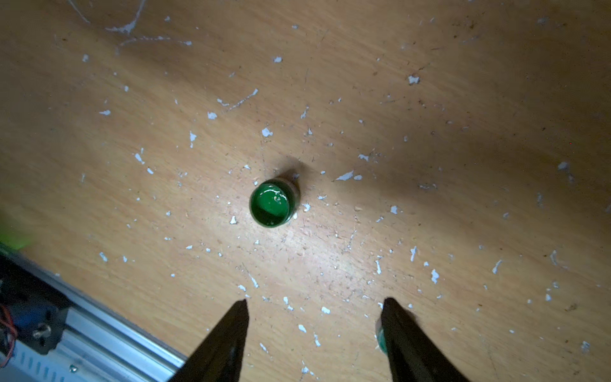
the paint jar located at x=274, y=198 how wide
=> 32 millimetres
